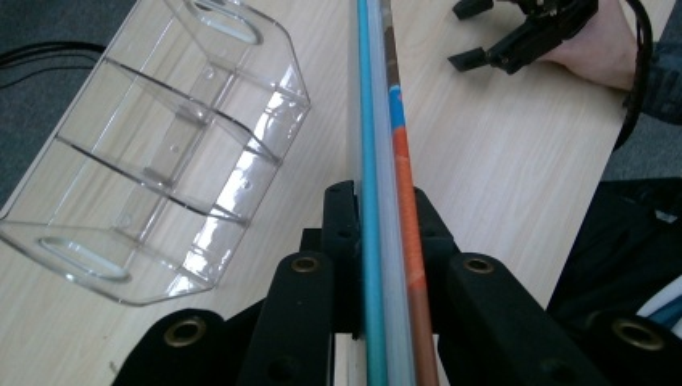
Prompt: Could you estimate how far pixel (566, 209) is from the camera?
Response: ~38.1cm

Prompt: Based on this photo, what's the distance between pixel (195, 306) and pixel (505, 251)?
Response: ~34.4cm

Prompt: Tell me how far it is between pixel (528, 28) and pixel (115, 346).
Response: ~54.3cm

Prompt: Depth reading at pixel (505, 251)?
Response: ~37.7cm

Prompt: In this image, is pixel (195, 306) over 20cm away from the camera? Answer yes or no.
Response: yes

